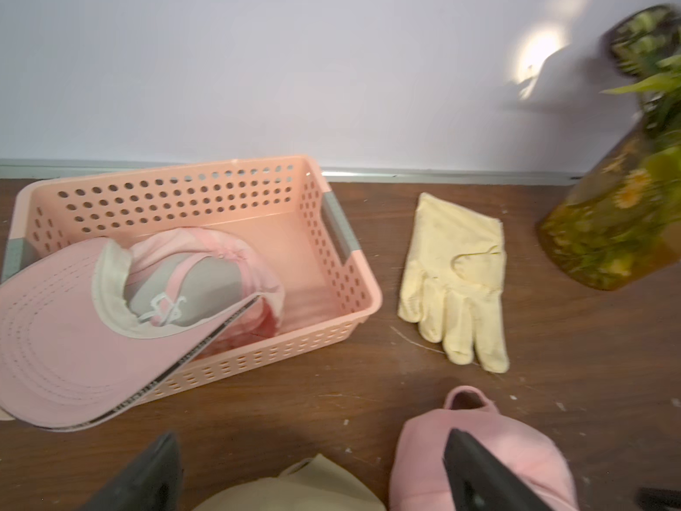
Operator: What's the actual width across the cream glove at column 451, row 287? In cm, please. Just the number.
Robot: 13.8
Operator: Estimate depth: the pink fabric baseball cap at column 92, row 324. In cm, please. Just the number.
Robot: 22.8
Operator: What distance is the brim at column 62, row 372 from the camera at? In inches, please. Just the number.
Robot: 7.8
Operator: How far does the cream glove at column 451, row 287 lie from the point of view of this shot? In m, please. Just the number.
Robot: 0.387
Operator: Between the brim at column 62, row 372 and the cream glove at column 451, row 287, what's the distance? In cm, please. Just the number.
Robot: 40.5
